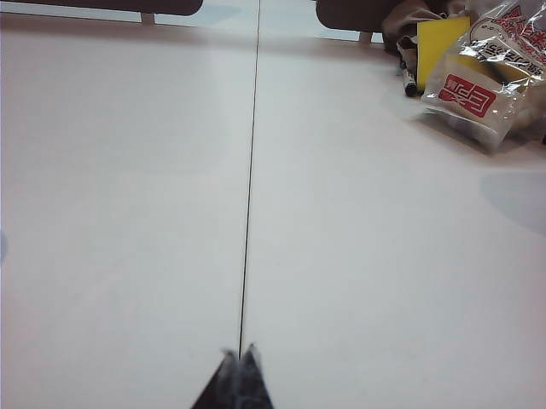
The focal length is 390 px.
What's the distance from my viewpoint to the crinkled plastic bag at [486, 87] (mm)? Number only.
420
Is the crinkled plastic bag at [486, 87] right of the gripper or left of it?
right
